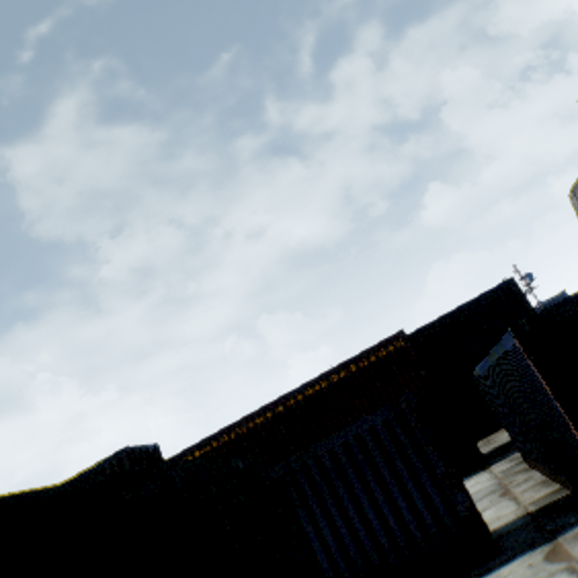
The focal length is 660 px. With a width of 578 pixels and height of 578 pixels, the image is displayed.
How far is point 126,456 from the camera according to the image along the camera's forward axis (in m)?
22.2

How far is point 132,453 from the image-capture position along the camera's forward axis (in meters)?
22.5

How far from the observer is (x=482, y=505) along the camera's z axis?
18423 millimetres

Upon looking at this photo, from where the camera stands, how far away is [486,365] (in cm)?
1649

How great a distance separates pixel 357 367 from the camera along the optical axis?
29.0 meters

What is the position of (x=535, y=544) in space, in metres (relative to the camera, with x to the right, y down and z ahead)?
(4.07, 4.04, 11.79)

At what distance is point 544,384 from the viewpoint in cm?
997

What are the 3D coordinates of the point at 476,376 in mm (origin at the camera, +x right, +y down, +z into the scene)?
(5745, 2429, 20989)

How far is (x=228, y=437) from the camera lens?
97.2ft

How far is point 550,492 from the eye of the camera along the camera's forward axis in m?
15.2

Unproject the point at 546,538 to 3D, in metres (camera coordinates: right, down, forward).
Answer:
(4.25, 3.95, 11.81)

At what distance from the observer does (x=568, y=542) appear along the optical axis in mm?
10865
